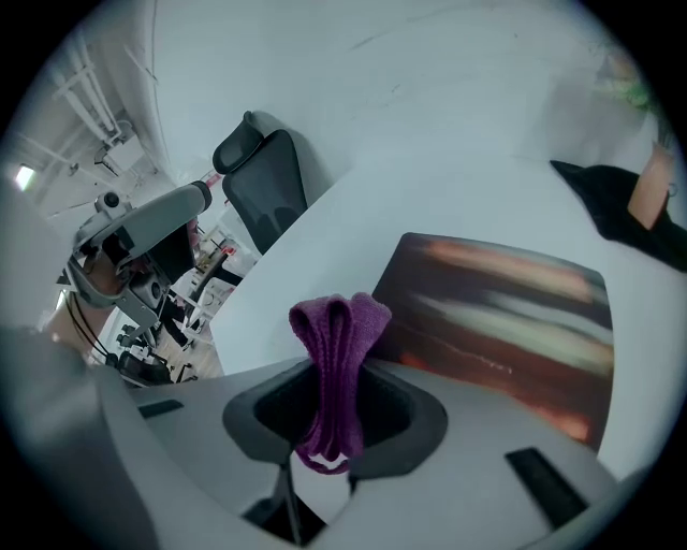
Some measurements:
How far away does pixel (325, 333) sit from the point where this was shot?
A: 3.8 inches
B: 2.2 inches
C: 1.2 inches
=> A
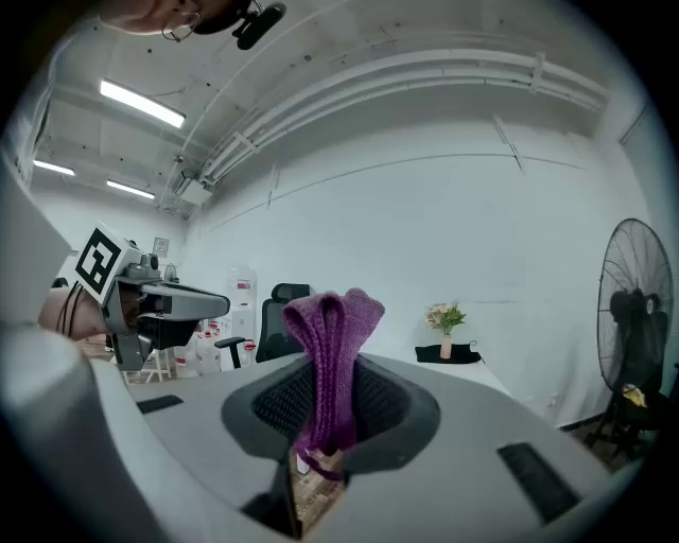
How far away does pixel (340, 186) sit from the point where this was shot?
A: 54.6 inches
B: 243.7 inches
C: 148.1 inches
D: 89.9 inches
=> A
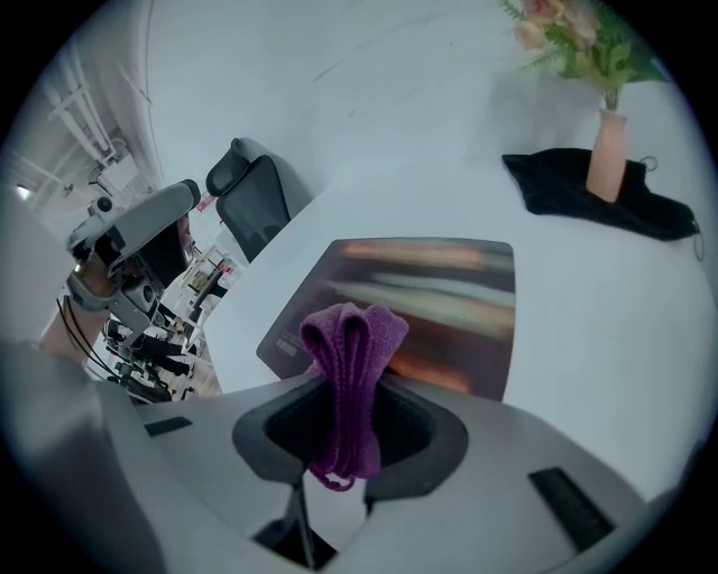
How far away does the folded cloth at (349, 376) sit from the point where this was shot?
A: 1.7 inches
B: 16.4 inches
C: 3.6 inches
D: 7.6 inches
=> C
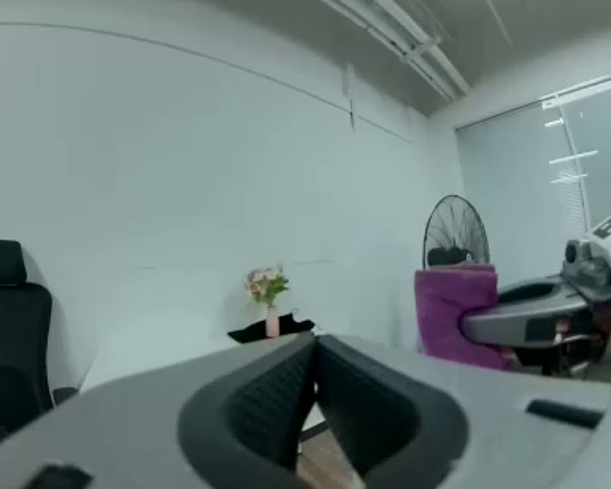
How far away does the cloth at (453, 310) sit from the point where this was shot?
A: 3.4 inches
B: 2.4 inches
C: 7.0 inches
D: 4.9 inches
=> C
